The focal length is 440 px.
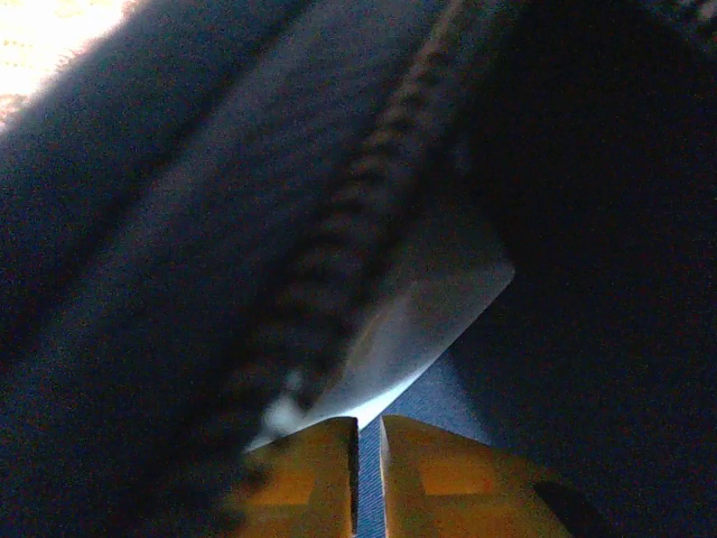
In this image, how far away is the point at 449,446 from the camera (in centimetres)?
7.4

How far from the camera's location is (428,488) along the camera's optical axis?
0.069 metres

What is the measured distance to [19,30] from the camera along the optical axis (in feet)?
1.211

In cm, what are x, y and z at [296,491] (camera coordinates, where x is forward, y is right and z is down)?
(6.8, -1.0, 3.5)

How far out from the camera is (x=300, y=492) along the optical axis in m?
0.066

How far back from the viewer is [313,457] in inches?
2.82

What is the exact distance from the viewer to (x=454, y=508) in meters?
0.058

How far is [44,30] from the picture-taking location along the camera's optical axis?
1.237ft

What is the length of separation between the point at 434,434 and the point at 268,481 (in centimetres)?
3.0

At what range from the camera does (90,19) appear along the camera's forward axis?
38.4 cm

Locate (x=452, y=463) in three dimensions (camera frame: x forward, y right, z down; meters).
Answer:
(0.071, 0.015, 0.032)

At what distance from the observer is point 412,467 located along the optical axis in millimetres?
68

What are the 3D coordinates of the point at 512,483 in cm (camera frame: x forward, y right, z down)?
(6.3, 2.2, 3.1)
